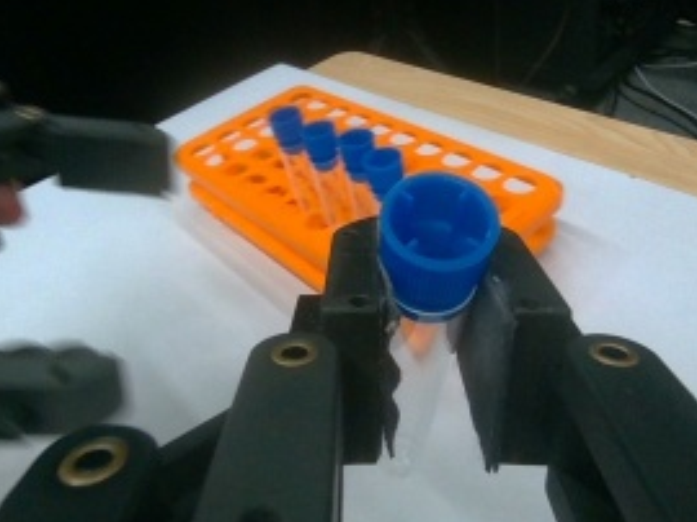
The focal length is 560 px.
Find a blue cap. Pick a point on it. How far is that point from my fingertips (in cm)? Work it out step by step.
Where the fingertips would meet: at (409, 269), depth ≈ 11.2 cm
Blue cap: at (440, 218), depth ≈ 9.3 cm
Ahead = object depth - fingertip depth = 9.3 - 11.2 = -1.9 cm
Right of the fingertips ≈ 0.3 cm
Down from the fingertips ≈ -1.0 cm
Total distance = √(ahead² + right² + down²) = √((-1.9)² + 0.3² + (-1.0)²) = 2.2 cm
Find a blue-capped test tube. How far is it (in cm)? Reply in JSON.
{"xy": [318, 130], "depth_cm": 25.5}
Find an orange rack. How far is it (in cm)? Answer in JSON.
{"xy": [231, 164], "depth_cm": 37.4}
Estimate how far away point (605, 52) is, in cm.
164.9
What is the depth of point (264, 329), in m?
0.319
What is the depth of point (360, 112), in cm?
40.3
